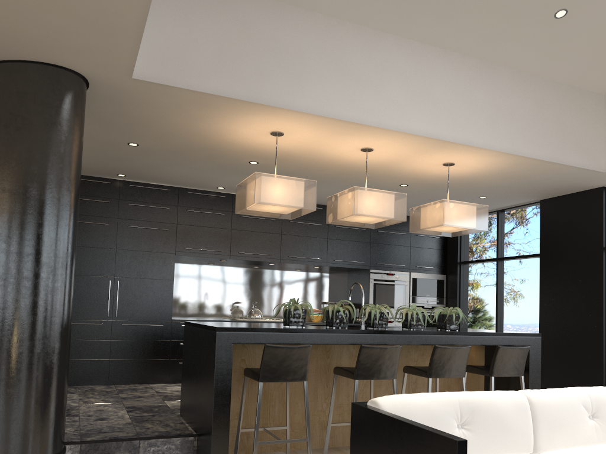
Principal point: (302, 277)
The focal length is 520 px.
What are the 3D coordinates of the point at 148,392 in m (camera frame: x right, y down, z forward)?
(-1.74, 1.30, 5.89)

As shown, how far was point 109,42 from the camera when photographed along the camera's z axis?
3.06 metres

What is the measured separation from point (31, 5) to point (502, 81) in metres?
3.95

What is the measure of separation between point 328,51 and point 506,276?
14.9 ft

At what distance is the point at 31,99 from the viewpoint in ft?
10.9

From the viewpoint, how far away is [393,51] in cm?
440

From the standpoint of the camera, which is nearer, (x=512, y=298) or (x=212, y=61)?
(x=212, y=61)

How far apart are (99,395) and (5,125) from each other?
3.16 metres

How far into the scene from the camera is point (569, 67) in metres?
4.99

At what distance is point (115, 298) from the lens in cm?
635

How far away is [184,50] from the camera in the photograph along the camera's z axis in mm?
3687

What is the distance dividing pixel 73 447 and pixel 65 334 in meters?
0.86

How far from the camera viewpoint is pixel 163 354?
6.54 meters

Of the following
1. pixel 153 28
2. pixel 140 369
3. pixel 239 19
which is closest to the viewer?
pixel 153 28

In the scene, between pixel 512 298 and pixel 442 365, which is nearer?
pixel 442 365

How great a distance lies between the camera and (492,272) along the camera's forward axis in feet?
24.9

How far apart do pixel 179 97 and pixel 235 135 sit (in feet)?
2.79

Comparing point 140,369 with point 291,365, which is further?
point 140,369

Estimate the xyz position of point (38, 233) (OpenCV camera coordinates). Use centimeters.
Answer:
(-167, -28, 330)

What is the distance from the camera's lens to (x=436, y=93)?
180 inches

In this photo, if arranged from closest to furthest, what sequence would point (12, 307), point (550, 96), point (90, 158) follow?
point (12, 307) → point (550, 96) → point (90, 158)

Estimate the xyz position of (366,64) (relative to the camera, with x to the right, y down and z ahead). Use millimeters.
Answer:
(517, -1744, 4286)

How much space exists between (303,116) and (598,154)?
10.7 ft
